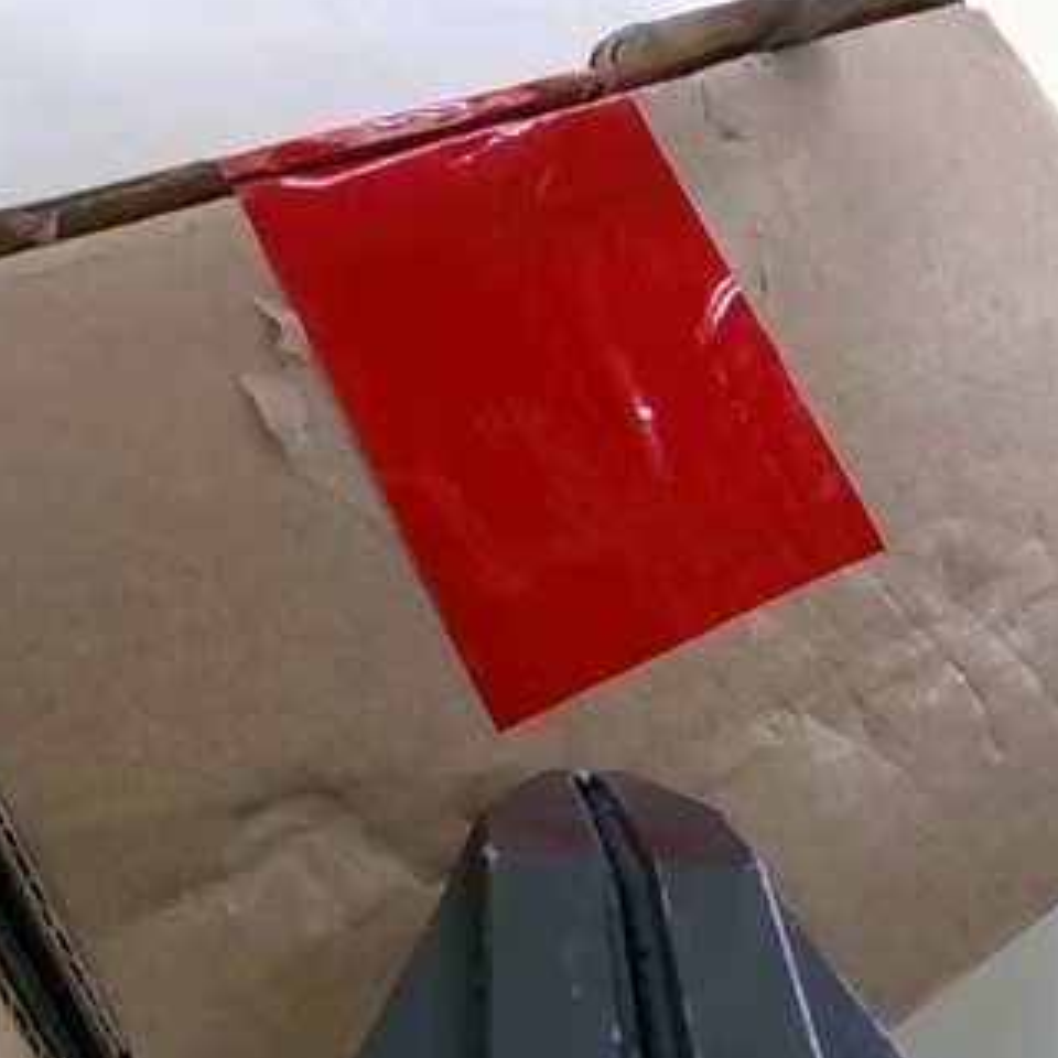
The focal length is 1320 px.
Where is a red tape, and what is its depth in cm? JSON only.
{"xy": [606, 467], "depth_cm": 11.1}
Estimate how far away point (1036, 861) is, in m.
0.112
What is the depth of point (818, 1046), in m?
0.065
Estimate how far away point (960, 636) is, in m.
0.117
